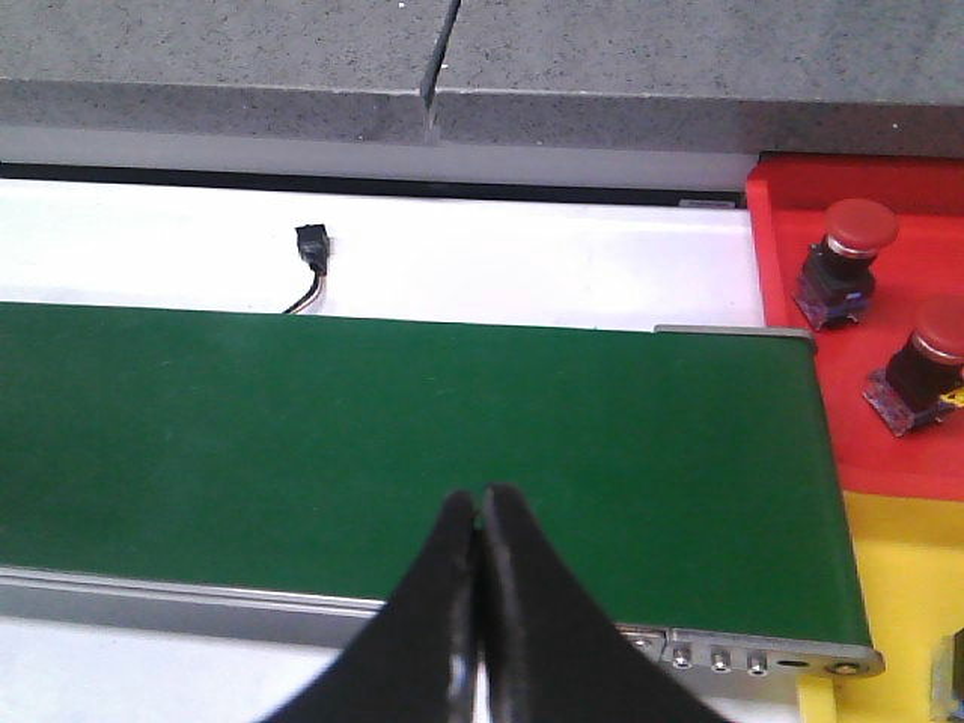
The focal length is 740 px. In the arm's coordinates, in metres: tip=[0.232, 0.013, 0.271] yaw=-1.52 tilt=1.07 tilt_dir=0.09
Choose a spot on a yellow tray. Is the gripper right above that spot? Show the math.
Yellow tray: at (909, 541)
Going straight down, the gripper lands: below the image
Error right in the image ~ 0.185 m
Error up in the image ~ 0.114 m
Image right, in the arm's axes = (cos(yaw), sin(yaw)) = (cos(-1.52), sin(-1.52)) = (0.051, -0.999)
Image up, in the arm's axes = (-sin(yaw), cos(yaw)) = (0.999, 0.051)
Move = error right * image right + error up * image up = 0.185 * (0.051, -0.999) + 0.114 * (0.999, 0.051) = (0.123, -0.179) m
Goal = tip + move = (0.232, 0.013) + (0.123, -0.179) = (0.355, -0.166) m
Distance to move = sqrt(0.123**2 + (-0.179)**2) = 0.217 m
Lined up (within 0.02 m)? 0.217 >= 0.02, so no
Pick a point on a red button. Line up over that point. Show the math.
Red button: at (862, 225)
Going straight down, the gripper lands: below the image
Error right in the image ~ 0.188 m
Error up in the image ~ 0.257 m
Image right, in the arm's axes = (cos(yaw), sin(yaw)) = (cos(-1.52), sin(-1.52)) = (0.051, -0.999)
Image up, in the arm's axes = (-sin(yaw), cos(yaw)) = (0.999, 0.051)
Move = error right * image right + error up * image up = 0.188 * (0.051, -0.999) + 0.257 * (0.999, 0.051) = (0.266, -0.175) m
Goal = tip + move = (0.232, 0.013) + (0.266, -0.175) = (0.498, -0.162) m
Distance to move = sqrt(0.266**2 + (-0.175)**2) = 0.318 m
Lined up before the move (within 0.02 m)? 0.318 >= 0.02, so no
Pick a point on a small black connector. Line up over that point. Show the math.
Small black connector: at (312, 237)
Going straight down, the gripper lands: below the image
Error right in the image ~ -0.139 m
Error up in the image ~ 0.345 m
Image right, in the arm's axes = (cos(yaw), sin(yaw)) = (cos(-1.52), sin(-1.52)) = (0.051, -0.999)
Image up, in the arm's axes = (-sin(yaw), cos(yaw)) = (0.999, 0.051)
Move = error right * image right + error up * image up = -0.139 * (0.051, -0.999) + 0.345 * (0.999, 0.051) = (0.338, 0.156) m
Goal = tip + move = (0.232, 0.013) + (0.338, 0.156) = (0.570, 0.169) m
Distance to move = sqrt(0.338**2 + 0.156**2) = 0.372 m
Lined up before the move (within 0.02 m)? 0.372 >= 0.02, so no
